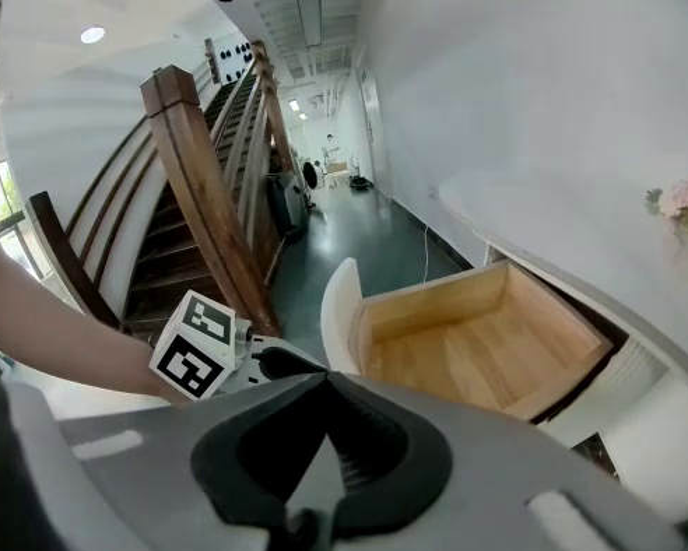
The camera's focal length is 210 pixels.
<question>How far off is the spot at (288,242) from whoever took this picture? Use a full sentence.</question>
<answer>Seen from the camera, the spot at (288,242) lies at a depth of 7.4ft.</answer>
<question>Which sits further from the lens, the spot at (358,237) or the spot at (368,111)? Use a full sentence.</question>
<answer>Out of the spot at (368,111) and the spot at (358,237), the one further from the camera is the spot at (368,111).</answer>
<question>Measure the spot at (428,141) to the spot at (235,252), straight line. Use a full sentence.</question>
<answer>From the spot at (428,141) to the spot at (235,252) it is 5.0ft.</answer>
